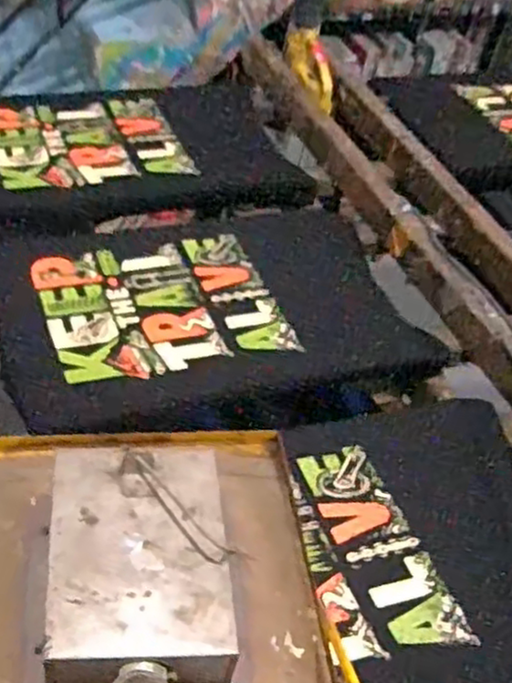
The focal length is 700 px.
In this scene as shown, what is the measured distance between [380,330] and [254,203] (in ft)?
1.15

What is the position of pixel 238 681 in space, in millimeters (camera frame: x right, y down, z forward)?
(-12, 274, 517)

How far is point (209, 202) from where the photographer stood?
125.3cm

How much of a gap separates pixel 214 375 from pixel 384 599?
0.38m

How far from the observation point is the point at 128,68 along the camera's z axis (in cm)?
200.2

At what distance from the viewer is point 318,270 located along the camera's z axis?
3.702 feet

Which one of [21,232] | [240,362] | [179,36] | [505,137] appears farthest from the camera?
[179,36]

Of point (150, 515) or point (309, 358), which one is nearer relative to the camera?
point (150, 515)

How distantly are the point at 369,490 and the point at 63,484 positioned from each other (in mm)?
416

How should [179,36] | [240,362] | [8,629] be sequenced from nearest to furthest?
[8,629], [240,362], [179,36]

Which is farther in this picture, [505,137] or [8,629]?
[505,137]

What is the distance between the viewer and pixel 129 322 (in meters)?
1.00

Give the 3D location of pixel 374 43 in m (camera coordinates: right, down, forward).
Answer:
(0.317, -0.787, 2.258)

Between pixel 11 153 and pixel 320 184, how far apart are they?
521 mm

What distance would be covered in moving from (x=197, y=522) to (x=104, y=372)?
16.60 inches

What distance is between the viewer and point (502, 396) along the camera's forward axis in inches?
38.84

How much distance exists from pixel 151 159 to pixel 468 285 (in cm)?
57.9

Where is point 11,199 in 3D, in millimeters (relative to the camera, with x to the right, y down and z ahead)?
(-386, -209, 1149)

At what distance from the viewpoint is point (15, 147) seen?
1244 millimetres

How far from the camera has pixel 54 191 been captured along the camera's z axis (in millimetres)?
1186

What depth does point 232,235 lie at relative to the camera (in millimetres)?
1183

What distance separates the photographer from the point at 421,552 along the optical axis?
78.3cm

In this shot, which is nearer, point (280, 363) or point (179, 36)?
point (280, 363)
